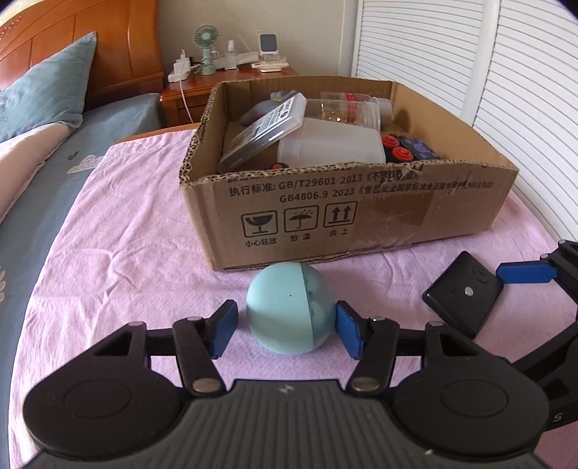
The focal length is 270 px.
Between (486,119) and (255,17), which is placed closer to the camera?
(486,119)

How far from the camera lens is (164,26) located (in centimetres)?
76.1

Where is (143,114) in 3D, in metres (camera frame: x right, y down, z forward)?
(-0.419, -0.381, 0.653)

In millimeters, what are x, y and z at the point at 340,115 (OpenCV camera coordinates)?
(56, -130, 251)

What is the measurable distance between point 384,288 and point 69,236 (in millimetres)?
290

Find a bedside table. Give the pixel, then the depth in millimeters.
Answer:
(194, 86), 725 millimeters

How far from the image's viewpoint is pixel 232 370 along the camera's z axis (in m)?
0.139

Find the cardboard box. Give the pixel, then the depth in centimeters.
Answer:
[361, 209], 15.8 centimeters

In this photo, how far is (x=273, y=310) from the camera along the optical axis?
137mm

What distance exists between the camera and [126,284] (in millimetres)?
174

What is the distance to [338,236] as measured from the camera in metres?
0.174

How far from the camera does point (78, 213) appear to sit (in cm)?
22.8

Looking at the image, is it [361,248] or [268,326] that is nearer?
[268,326]

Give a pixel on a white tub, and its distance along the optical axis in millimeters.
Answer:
(332,146), 195 millimeters

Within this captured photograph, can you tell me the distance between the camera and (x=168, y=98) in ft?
2.310

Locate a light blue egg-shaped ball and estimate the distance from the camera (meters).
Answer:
[291,310], 0.135 meters

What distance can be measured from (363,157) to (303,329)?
0.134 meters

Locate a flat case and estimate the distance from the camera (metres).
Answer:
(264,132), 0.197 metres

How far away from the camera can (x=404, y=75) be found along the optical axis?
730 millimetres

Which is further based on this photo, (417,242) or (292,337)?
(417,242)

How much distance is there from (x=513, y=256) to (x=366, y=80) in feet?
0.959

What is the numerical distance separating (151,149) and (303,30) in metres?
1.064
